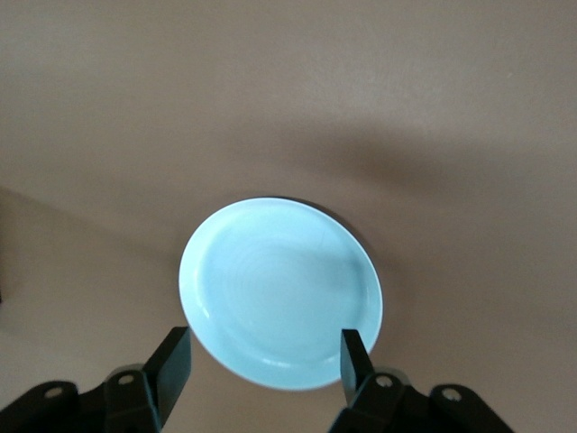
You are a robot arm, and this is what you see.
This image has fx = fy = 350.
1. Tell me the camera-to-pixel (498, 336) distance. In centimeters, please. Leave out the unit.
28.7
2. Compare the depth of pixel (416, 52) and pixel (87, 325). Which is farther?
pixel (87, 325)
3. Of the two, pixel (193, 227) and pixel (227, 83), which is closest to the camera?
pixel (227, 83)
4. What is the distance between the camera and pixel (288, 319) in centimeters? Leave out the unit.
32.8
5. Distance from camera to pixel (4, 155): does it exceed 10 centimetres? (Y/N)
Y
